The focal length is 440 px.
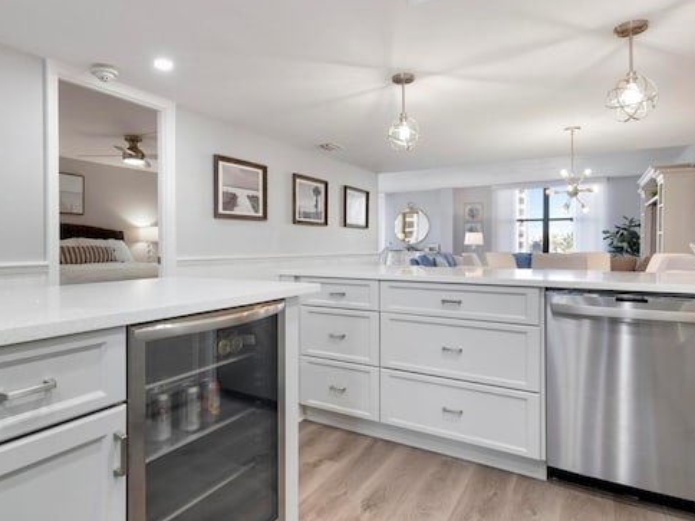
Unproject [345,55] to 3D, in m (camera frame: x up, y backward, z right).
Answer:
(1.05, -2.21, -0.02)

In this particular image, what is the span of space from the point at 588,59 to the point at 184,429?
2.58m

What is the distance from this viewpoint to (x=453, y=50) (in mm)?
2213

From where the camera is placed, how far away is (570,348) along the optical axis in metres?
2.01

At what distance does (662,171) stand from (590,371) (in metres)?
4.78

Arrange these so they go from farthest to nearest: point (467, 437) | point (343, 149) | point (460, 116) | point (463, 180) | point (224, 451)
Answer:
point (463, 180) > point (343, 149) > point (460, 116) > point (467, 437) > point (224, 451)

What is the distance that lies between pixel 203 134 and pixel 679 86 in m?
3.13

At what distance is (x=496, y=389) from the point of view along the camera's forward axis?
7.06 ft

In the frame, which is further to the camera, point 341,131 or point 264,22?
point 341,131

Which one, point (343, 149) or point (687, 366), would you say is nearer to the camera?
point (687, 366)

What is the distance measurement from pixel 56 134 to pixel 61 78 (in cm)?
31

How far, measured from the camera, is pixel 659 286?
183cm

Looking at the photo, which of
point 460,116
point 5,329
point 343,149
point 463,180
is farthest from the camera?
point 463,180

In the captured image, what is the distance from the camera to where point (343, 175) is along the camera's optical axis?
5.05 m

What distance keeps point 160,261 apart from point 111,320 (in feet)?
6.76

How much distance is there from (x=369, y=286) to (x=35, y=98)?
1.95m

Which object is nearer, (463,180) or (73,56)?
(73,56)

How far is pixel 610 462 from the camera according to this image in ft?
6.47

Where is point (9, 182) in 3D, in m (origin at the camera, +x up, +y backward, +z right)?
(0.36, -1.94, -1.59)

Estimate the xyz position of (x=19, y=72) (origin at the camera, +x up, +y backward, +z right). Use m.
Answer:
(0.90, -1.97, -1.58)

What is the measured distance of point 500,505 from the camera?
1.91 metres

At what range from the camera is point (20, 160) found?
1982 millimetres

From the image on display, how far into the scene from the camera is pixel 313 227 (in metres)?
4.46
